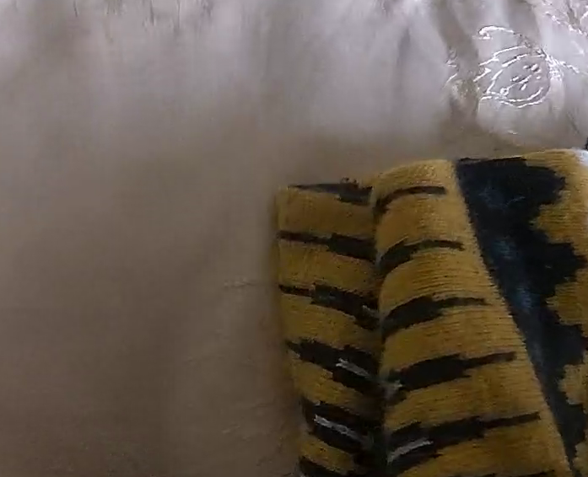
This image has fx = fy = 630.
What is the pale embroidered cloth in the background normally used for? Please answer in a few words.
Covering a bed or furniture
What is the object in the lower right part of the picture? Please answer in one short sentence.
It is a folded knitted textile with yellow and black tiger-like stripes.
When you look at this photo, can you tell me which of the two, point x=577, y=328 or the white embroidered bedspread at x=55, y=120, is positioned farther away from the camera that took it? Use a full sentence.
Of point x=577, y=328 and the white embroidered bedspread at x=55, y=120, the one with the larger depth is the white embroidered bedspread at x=55, y=120.
i need the depth for point x=345, y=8
Report lengths in inches. Use a full sentence.
The distance from the camera to point x=345, y=8 is 7.5in.
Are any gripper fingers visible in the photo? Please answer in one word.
No
